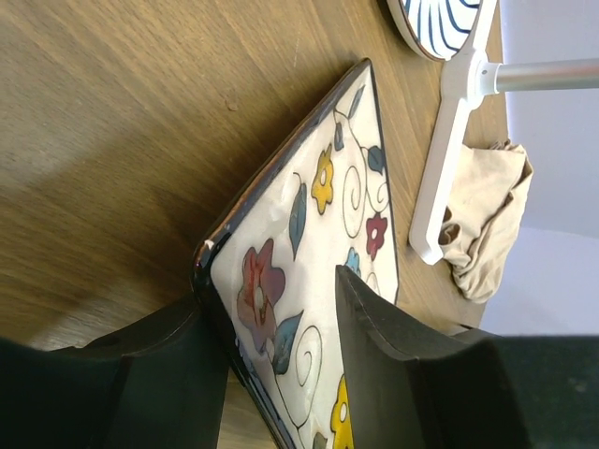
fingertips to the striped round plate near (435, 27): 0.266 m.
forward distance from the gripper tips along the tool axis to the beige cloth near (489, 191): 0.256 m.
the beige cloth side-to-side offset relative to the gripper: Right 0.248 m.
